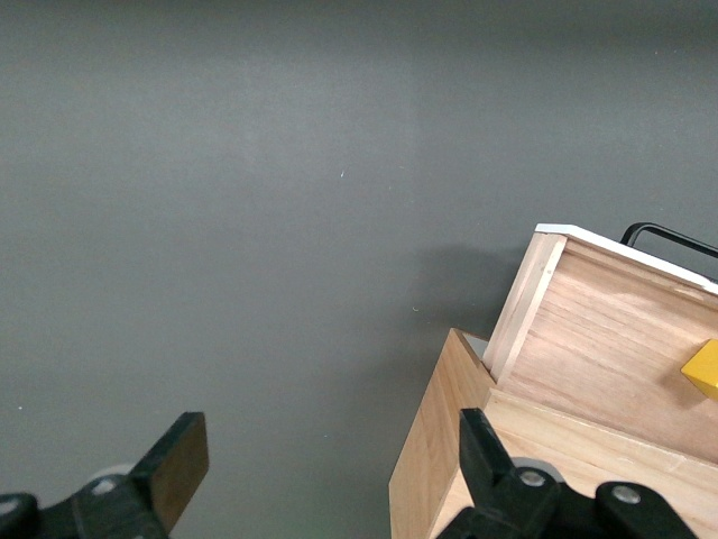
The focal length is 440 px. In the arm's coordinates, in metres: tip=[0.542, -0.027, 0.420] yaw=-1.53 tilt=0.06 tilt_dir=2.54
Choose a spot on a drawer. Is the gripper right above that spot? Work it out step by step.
Drawer: pixel (606, 336)
Where the gripper would land: (367, 276)
Offset right in the picture ≈ 0.270 m
Offset up in the picture ≈ -0.058 m
Picture right, in the arm's axes = (cos(yaw), sin(yaw)) = (cos(-1.53), sin(-1.53)) = (0.041, -0.999)
Picture up, in the arm's axes = (-sin(yaw), cos(yaw)) = (0.999, 0.041)
Move = offset right * picture right + offset up * picture up = 0.270 * (0.041, -0.999) + (-0.058) * (0.999, 0.041) = (-0.047, -0.272) m
New position = tip + move = (0.542, -0.027) + (-0.047, -0.272) = (0.495, -0.299) m
Distance to move = sqrt((-0.047)^2 + (-0.272)^2) = 0.276 m
Lined up (within 0.02 m)? 0.276 >= 0.02, so no
